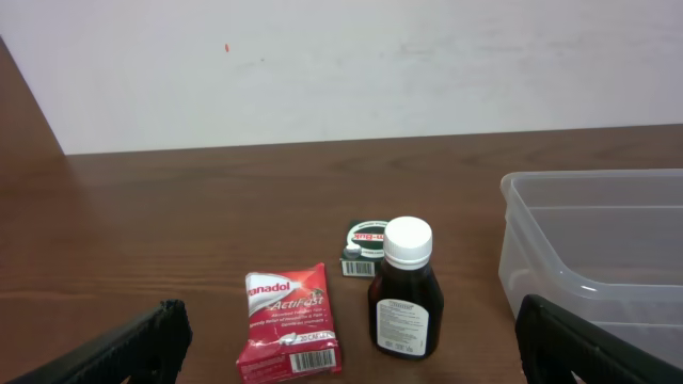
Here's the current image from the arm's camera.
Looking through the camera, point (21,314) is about 320 millimeters away.
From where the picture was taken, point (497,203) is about 426 millimeters away.
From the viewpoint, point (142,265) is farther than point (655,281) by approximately 63 millimeters.
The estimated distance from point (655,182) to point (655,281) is 92 millimeters.
